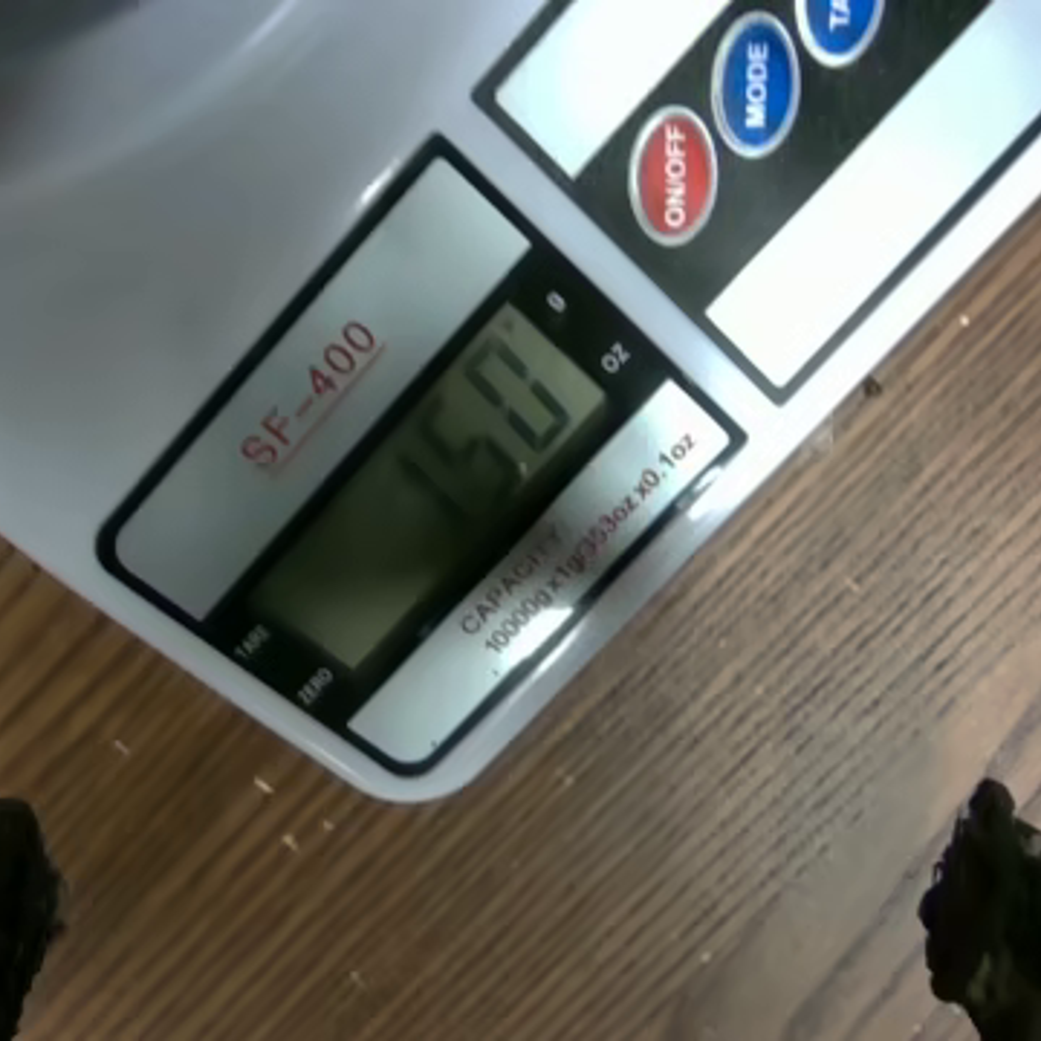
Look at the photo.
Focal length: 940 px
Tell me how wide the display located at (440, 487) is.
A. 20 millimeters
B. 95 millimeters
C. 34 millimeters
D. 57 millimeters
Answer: A
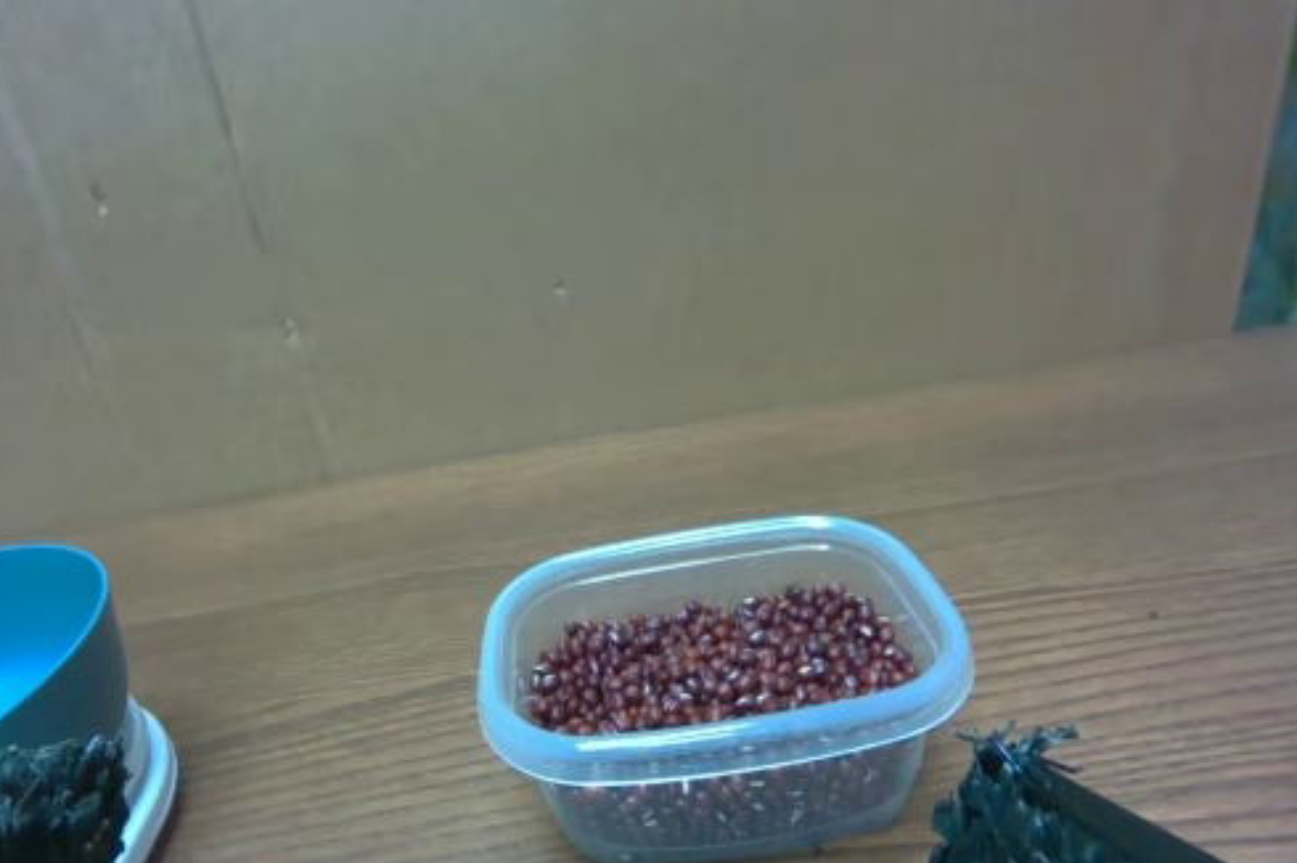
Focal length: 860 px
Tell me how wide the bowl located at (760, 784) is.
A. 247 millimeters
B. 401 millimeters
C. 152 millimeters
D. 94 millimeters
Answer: C
